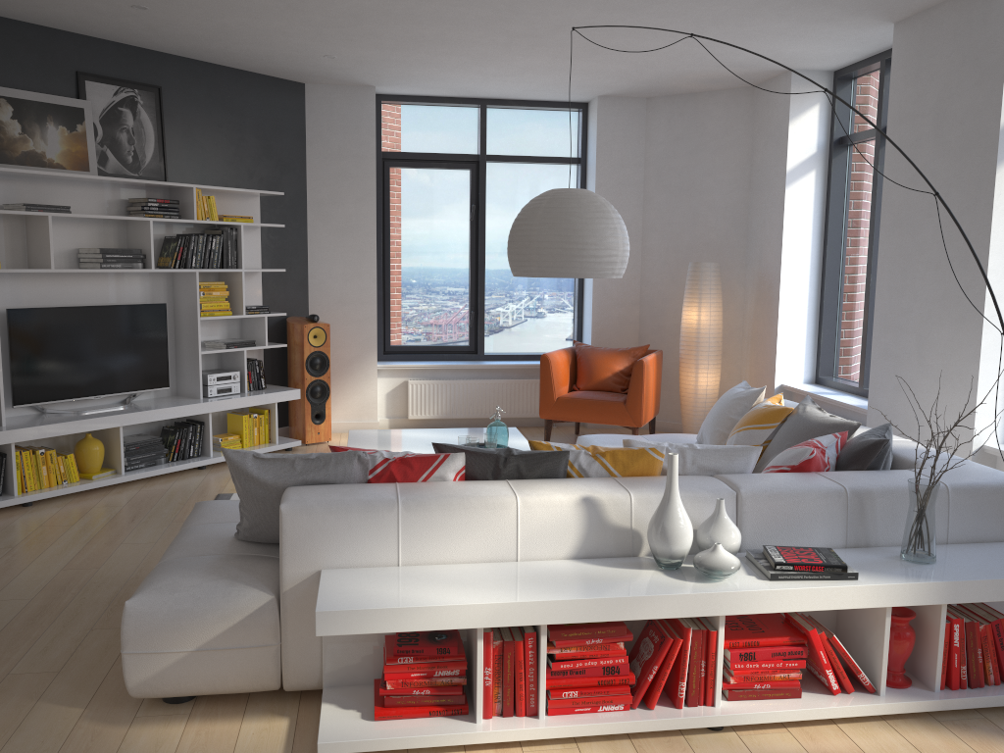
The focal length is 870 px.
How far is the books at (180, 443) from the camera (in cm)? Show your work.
Opposite edges: (178, 424), (175, 461)
Real span ≈ 26.9 cm
Span in pixels = √((178 - 175)² + (461 - 424)²) = 37 px
Distance from the camera = focal length · real span / span in pixels = 870 · 26.9 / 37 = 632.5 cm
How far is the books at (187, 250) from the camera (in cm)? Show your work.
Opposite edges: (189, 233), (186, 268)
Real span ≈ 25.4 cm
Span in pixels = √((189 - 186)² + (268 - 233)²) = 35 px
Distance from the camera = focal length · real span / span in pixels = 870 · 25.4 / 35 = 631.4 cm
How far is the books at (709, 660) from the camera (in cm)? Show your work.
Opposite edges: (707, 618), (712, 706)
Real span ≈ 29.7 cm
Span in pixels = √((712 - 707)² + (706 - 618)²) = 88 px
Distance from the camera = focal length · real span / span in pixels = 870 · 29.7 / 88 = 293.6 cm
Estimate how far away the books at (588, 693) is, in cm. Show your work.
Opposite edges: (546, 693), (630, 691)
Real span ≈ 28.2 cm
Span in pixels = √((630 - 546)² + (693 - 691)²) = 84 px
Distance from the camera = focal length · real span / span in pixels = 870 · 28.2 / 84 = 292.1 cm
